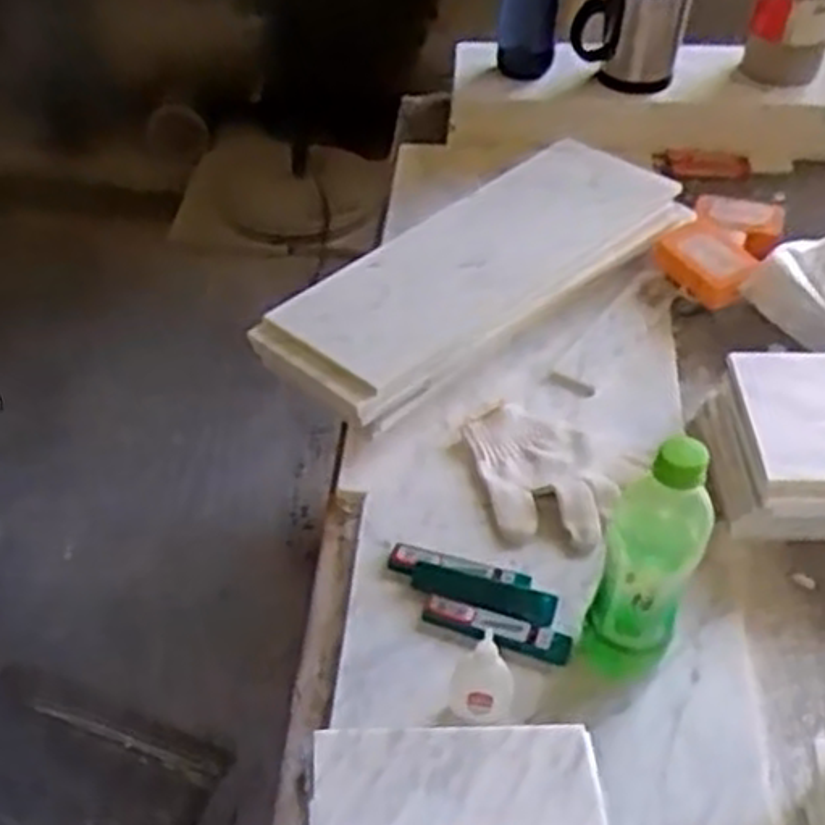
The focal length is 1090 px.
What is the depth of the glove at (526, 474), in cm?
93.5
